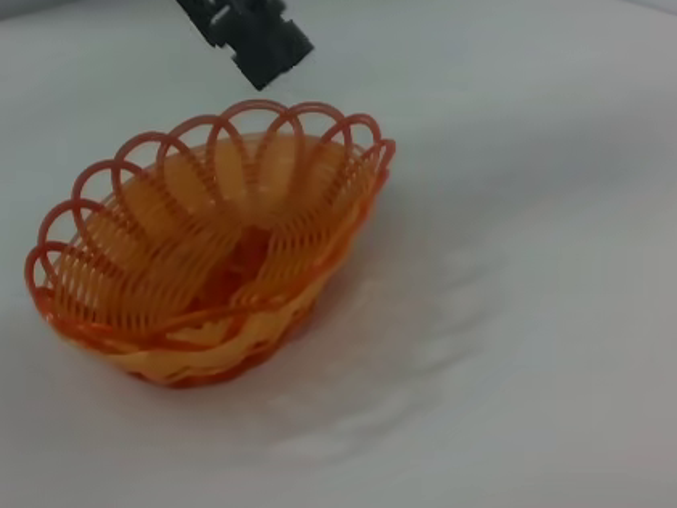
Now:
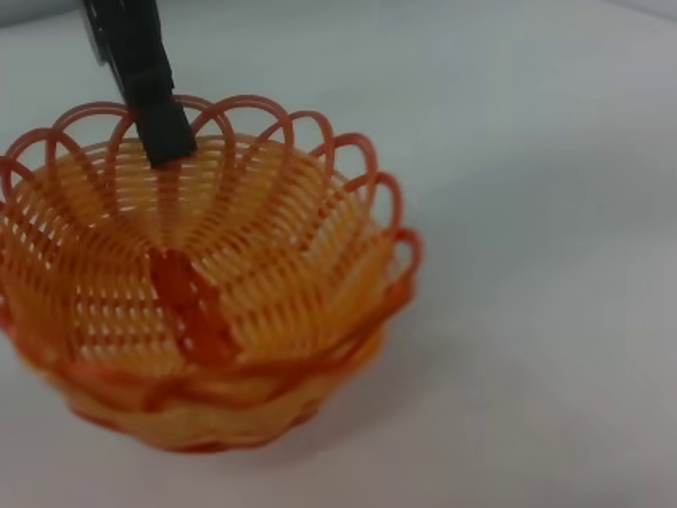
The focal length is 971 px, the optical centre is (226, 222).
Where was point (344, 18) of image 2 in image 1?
[338, 11]
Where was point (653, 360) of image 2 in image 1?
[644, 349]
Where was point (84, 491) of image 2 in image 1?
[78, 481]
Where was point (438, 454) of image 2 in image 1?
[430, 442]
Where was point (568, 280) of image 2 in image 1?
[559, 270]
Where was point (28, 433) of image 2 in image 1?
[22, 424]
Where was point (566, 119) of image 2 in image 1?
[558, 111]
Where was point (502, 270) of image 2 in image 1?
[494, 261]
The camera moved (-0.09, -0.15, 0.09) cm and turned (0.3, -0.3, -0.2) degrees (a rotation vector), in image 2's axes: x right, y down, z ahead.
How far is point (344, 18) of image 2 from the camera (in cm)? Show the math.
Same point in image 1: (338, 11)
Lens distortion: small
Without the rotation = (338, 11) rotated by (-0.3, 0.3, 0.2) degrees = (344, 17)
Disparity in y = 17 − 18 = -1 px, too small to triangulate
Estimated depth ≈ 69.7 cm
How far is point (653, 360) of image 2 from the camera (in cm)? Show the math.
Same point in image 1: (644, 349)
Lens distortion: small
Without the rotation = (644, 349) rotated by (-0.3, 0.3, 0.2) degrees = (650, 356)
Disparity in y = 356 − 360 = -4 px, too small to triangulate
Estimated depth ≈ 32.1 cm
